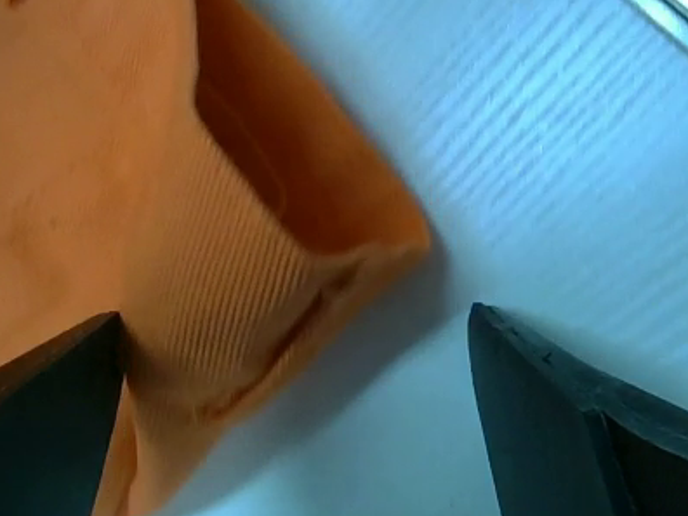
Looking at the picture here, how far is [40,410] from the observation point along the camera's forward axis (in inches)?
4.04

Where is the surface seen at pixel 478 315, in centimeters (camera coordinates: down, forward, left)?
(1.2, 14.4, -2.8)

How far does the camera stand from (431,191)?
6.29 inches

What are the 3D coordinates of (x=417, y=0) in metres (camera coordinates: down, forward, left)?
(-0.061, 0.161, -0.017)

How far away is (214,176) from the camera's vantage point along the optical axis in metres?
0.122

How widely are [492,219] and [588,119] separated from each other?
2.9 centimetres

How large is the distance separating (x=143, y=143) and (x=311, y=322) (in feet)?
0.218

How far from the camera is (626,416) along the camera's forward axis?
0.293ft

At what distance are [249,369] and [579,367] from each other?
6.2 cm

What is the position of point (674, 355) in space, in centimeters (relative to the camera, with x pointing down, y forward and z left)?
(1.9, 13.5, -6.4)

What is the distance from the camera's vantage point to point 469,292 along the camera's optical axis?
0.509 ft

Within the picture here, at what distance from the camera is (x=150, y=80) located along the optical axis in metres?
0.166

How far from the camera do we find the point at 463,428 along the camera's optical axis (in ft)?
0.512

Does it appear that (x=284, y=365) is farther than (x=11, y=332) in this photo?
No

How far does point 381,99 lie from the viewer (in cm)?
16.6

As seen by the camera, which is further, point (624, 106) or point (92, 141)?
point (92, 141)

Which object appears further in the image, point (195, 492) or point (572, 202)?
point (195, 492)

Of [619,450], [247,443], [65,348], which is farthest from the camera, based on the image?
[247,443]

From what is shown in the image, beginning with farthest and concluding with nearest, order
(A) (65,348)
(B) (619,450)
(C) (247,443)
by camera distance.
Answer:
(C) (247,443) → (A) (65,348) → (B) (619,450)

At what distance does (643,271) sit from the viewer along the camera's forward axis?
0.451 ft

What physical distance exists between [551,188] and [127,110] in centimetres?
10.4

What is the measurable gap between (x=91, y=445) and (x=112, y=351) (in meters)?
0.020

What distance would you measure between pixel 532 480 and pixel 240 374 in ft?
0.193
